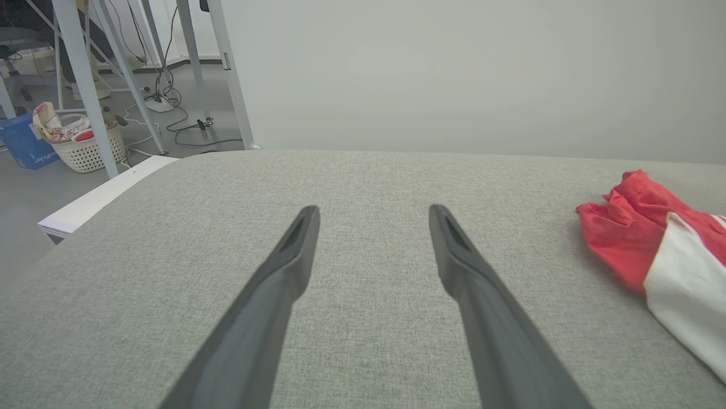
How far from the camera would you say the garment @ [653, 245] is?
20.1 centimeters.
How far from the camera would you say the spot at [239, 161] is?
39.4 centimeters.
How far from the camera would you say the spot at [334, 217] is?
27.7 centimeters.
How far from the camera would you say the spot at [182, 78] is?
233.2 centimeters.
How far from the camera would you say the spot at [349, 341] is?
18.0 centimeters.
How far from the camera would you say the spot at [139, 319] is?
19.3 centimeters.
